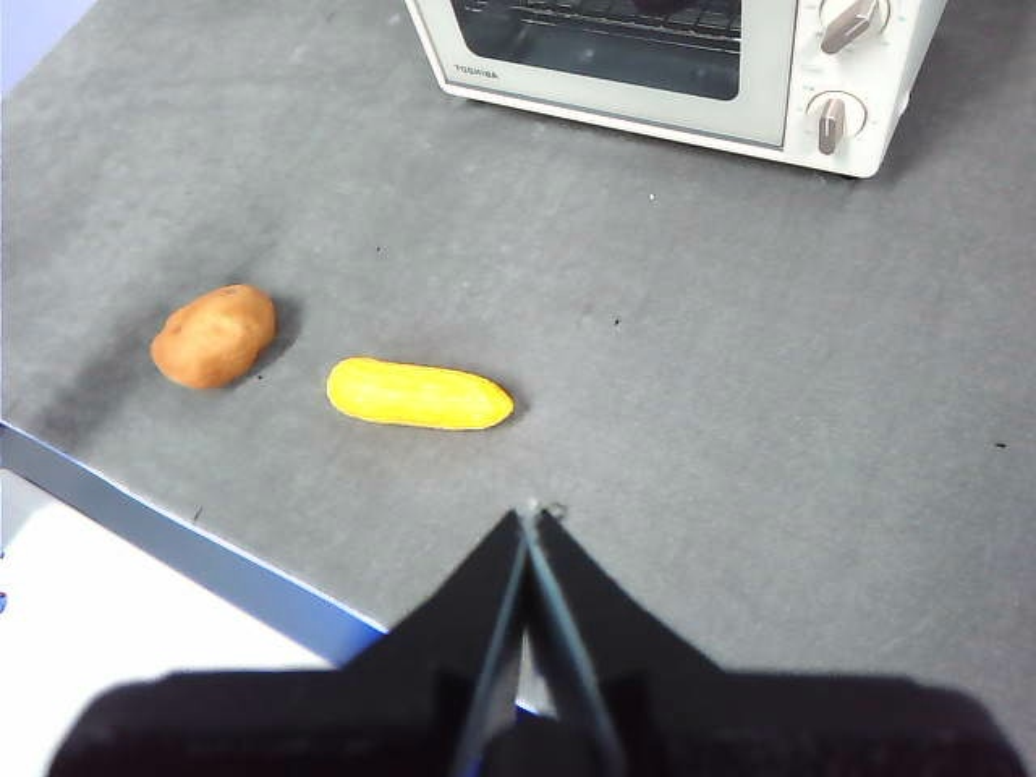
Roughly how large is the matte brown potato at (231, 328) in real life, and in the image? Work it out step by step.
Physical span ~ 9.2 cm
Edge pixels: (161, 370), (273, 305)
Apparent span = sqrt((273 - 161)**2 + (370 - 305)**2) = 129 px
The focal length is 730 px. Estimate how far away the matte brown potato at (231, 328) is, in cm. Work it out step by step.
Distance from the camera = focal length * physical span / apparent span = 730 * 9.2 / 129 = 52.1 cm
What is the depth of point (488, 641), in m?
0.085
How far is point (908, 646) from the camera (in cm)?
39.7
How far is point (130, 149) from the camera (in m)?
0.727
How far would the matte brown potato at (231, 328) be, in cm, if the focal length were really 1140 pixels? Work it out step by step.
Distance from the camera = focal length * physical span / apparent span = 1140 * 9.2 / 129 = 81.3 cm
